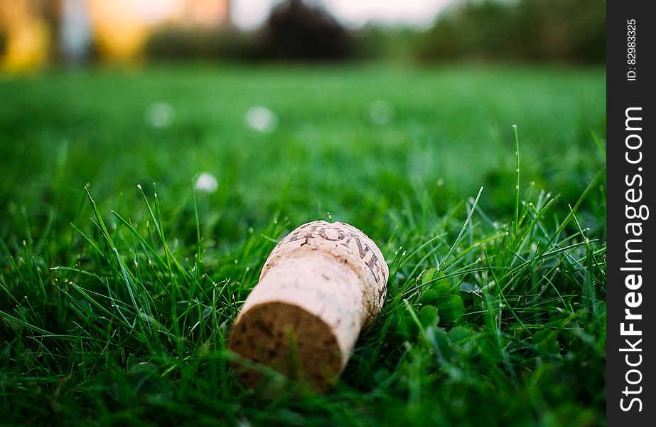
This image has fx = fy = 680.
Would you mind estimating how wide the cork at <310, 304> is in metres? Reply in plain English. Somewhere near 0.026 meters.
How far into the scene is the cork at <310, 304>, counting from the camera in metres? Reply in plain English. 0.151 meters.
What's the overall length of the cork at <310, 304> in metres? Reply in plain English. Approximately 0.043 meters.
